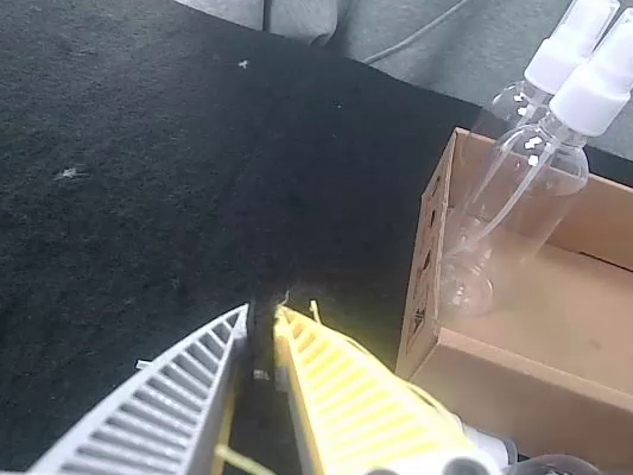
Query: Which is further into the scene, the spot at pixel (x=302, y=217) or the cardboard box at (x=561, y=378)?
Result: The spot at pixel (x=302, y=217) is the more distant one.
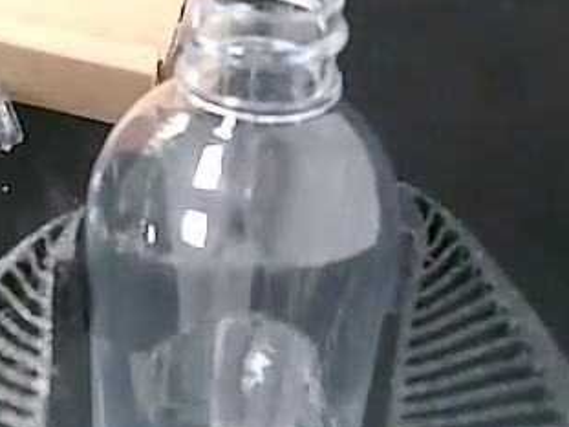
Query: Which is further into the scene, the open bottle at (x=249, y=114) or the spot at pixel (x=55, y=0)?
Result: The spot at pixel (x=55, y=0) is the more distant one.
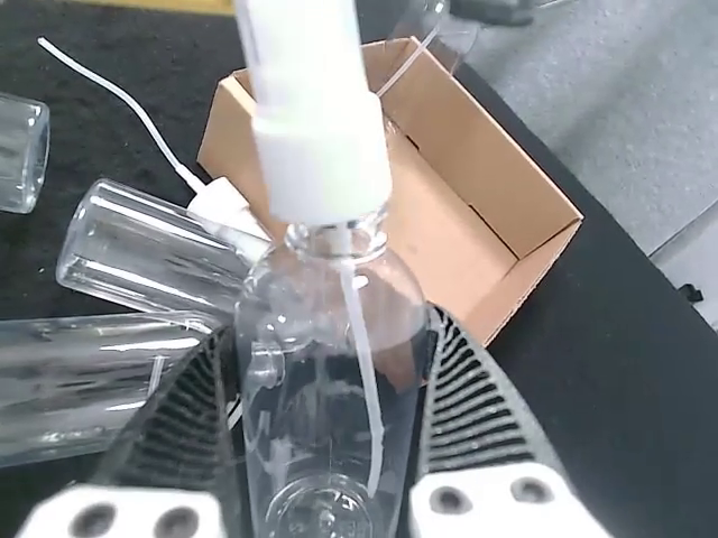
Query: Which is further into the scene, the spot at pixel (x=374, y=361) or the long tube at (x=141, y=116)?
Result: The long tube at (x=141, y=116) is the more distant one.
